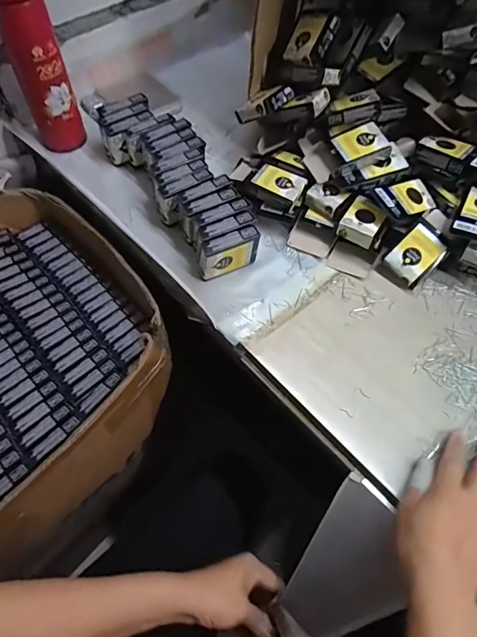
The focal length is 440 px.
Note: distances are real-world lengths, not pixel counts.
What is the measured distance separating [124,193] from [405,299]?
405mm

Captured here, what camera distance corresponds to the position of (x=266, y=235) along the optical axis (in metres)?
0.585

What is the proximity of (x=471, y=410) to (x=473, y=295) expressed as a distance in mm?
161

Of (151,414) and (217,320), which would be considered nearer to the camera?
(217,320)

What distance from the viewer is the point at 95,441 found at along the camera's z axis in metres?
0.526

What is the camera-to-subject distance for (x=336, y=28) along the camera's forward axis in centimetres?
58.3

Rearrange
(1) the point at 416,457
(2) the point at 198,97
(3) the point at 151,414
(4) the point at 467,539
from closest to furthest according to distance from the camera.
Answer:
(4) the point at 467,539 → (1) the point at 416,457 → (3) the point at 151,414 → (2) the point at 198,97

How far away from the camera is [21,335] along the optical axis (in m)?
0.586

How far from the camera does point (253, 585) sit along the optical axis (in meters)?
0.453

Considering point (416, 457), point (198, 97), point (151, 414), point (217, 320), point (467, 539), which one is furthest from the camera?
point (198, 97)

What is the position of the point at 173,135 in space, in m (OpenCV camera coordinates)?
(-0.089, -0.251, 0.603)

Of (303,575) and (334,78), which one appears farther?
(334,78)

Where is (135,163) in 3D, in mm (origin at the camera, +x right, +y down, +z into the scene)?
(-149, -224, 636)

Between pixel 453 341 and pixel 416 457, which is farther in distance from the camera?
pixel 453 341

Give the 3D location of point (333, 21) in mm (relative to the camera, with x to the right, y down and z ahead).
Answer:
(125, -391, 578)

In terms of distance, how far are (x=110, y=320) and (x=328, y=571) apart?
401mm

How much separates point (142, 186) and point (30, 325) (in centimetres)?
25.0

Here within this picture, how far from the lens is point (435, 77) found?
1.994 ft

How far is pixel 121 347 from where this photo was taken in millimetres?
582

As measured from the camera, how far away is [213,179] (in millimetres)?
557

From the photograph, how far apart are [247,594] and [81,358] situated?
0.337 metres

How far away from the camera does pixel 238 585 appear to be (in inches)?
17.64

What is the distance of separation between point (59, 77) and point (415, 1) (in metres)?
0.497
